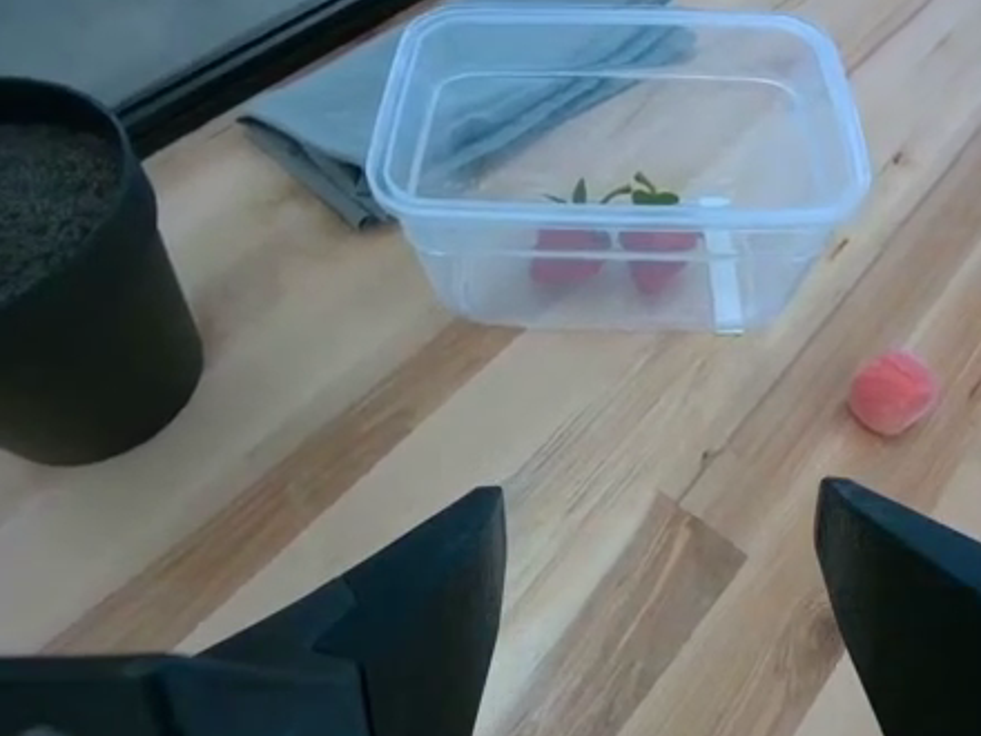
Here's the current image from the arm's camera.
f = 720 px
Along the direction of approach, how far does the potted plant near (36, 349) lie ahead of the tips?
around 11.0 cm
Along the direction of approach, how far does the toy strawberry near (652, 273) lie ahead of the tips?
around 17.0 cm
Along the direction of approach, how far does the red strawberry near (551, 270) lie ahead of the tips?
around 17.0 cm
